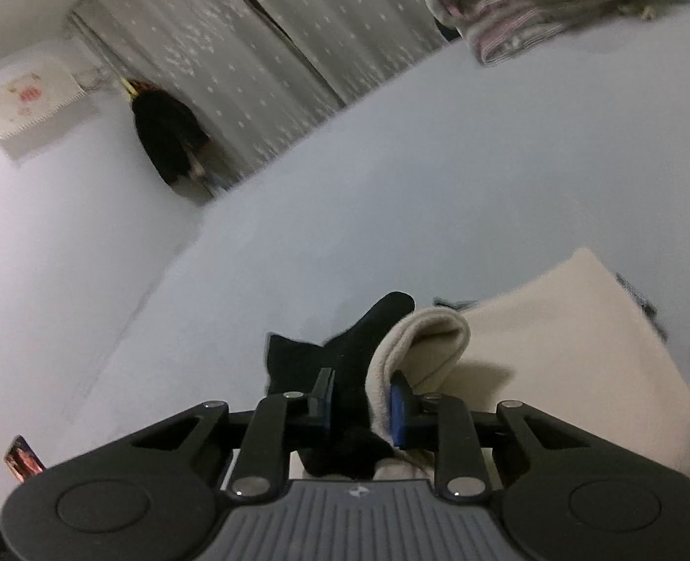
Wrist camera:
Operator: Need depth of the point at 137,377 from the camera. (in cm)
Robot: 69 centimeters
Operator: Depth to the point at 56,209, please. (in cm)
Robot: 168 centimeters
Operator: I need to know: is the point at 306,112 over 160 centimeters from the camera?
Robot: Yes
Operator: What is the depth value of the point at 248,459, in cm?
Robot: 7 centimeters
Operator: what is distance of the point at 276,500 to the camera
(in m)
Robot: 0.05 meters
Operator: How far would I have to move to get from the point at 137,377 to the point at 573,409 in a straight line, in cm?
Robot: 81 centimeters
